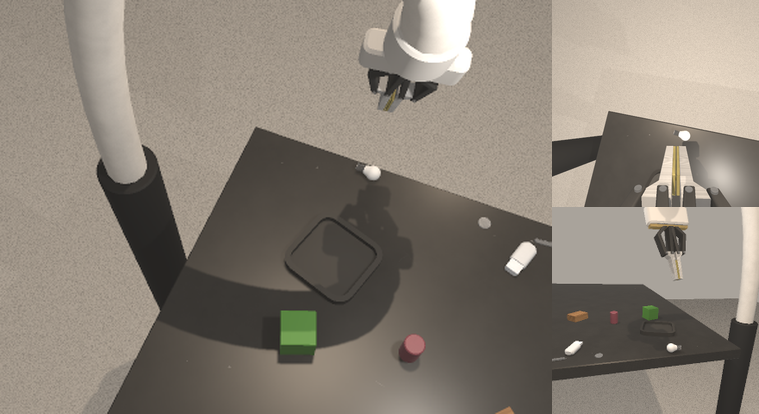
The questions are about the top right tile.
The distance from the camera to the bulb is 303 millimeters.
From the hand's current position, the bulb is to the right.
